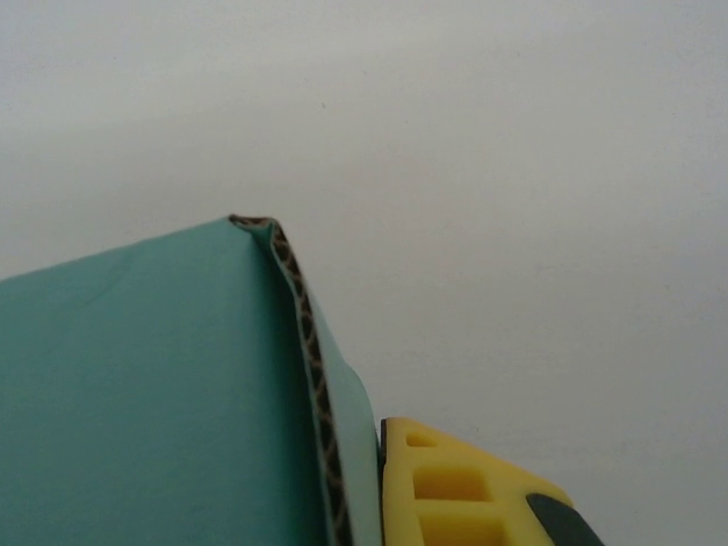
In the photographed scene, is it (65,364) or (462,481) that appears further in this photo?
(65,364)

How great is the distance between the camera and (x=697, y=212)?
0.585ft

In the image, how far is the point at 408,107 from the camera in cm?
21.2

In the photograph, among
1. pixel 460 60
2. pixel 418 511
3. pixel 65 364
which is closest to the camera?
pixel 418 511

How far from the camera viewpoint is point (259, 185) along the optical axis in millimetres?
206

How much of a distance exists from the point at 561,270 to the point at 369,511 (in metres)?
0.140

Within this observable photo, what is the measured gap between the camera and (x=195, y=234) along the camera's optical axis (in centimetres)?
20.0

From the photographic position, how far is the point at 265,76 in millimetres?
228

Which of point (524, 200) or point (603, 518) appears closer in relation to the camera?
point (603, 518)

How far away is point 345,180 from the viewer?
0.663 ft

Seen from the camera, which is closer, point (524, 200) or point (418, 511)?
point (418, 511)

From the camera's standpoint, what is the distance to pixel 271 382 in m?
0.173

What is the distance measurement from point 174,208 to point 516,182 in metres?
0.152

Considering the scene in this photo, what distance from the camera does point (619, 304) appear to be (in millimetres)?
170

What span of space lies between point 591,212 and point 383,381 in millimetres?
109

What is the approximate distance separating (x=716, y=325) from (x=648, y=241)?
39 millimetres

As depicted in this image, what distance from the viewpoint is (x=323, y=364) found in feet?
0.566

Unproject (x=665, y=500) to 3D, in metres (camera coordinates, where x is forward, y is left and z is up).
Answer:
(0.147, -0.099, -0.075)

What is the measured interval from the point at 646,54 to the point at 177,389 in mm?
251

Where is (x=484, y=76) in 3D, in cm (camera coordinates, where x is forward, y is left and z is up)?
(21.3, -5.7, 9.3)

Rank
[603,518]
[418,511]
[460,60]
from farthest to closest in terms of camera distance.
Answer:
[460,60], [603,518], [418,511]

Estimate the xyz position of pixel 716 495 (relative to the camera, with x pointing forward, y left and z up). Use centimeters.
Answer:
(14.6, -11.5, -7.2)

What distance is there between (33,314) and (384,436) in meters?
0.184
